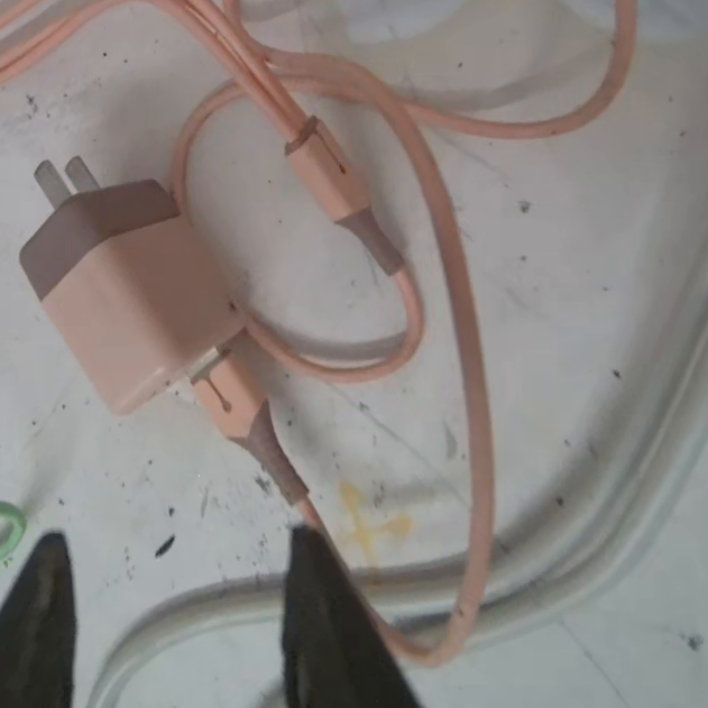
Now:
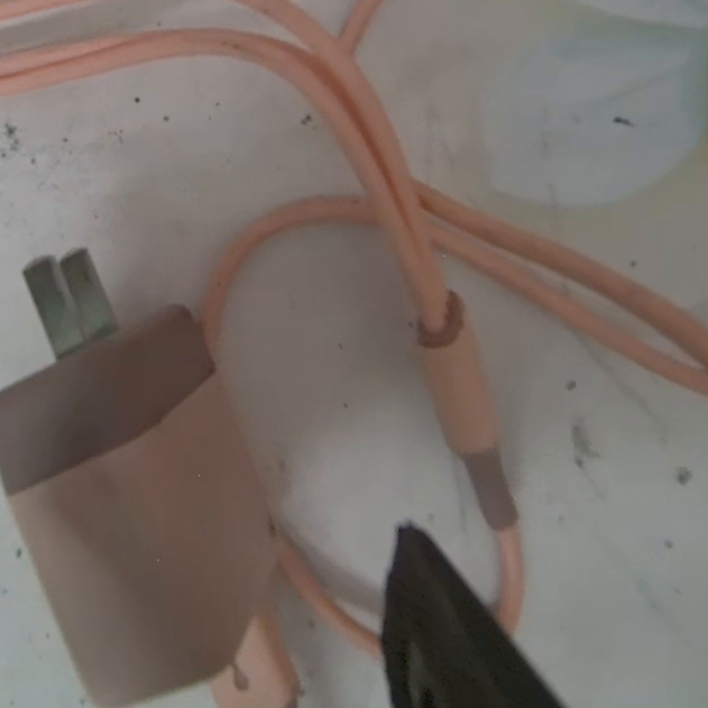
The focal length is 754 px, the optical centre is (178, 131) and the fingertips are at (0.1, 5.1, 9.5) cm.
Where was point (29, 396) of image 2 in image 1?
[42, 238]
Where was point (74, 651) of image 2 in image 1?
[96, 386]
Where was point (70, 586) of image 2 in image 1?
[84, 345]
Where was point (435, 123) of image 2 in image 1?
[302, 7]
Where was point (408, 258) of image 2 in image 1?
[264, 96]
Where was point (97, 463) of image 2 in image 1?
[82, 263]
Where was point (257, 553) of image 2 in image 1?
[218, 316]
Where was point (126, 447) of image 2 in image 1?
[97, 247]
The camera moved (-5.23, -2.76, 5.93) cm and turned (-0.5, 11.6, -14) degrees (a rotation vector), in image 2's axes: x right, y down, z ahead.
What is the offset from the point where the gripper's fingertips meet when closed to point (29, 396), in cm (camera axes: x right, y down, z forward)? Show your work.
In image 1: (42, 238)
Lens distortion: small
With the camera's turn undone = (42, 238) rotated by (0.5, -11.6, 14) degrees = (-145, 180)
Parallax in y = 180 − 396 = -216 px
Pixels from centre = 180 − 131 = 49 px
Depth = (focal length × move down − pixels from centre × move ahead) / parallax = (754 × (-2.76) − 49 × 5.93) / (-216) = (-2081.04 − 290.57) / (-216) = -2371.61 / (-216) = 11.0 cm
Right of the camera ≈ -2.2 cm
Down from the camera ≈ 3.6 cm
Offset = (right, down, depth) − fingertips = (-2.2, 3.6, 11.0) − (0.1, 5.1, 9.5) = (-2.3, -1.5, 1.5) cm
Is that point where the fingertips would close? no
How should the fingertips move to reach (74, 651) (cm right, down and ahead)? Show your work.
In image 1: (96, 386)
Lens distortion: small
With the camera's turn undone = (96, 386) rotated by (0.5, -11.6, 14) degrees = (-125, 344)
Parallax in y = 344 − 651 = -307 px
Pixels from centre = 344 − 131 = 213 px
Depth = (focal length × move down − pixels from centre × move ahead) / parallax = (754 × (-2.76) − 213 × 5.93) / (-307) = (-2081.04 − 1263.09) / (-307) = -3344.13 / (-307) = 10.9 cm
Right of the camera ≈ -1.5 cm
Down from the camera ≈ 7.0 cm
Offset = (right, down, depth) − fingertips = (-1.5, 7.0, 10.9) − (0.1, 5.1, 9.5) = (-1.6, 1.9, 1.4) cm
Is that point where the fingertips would close? no
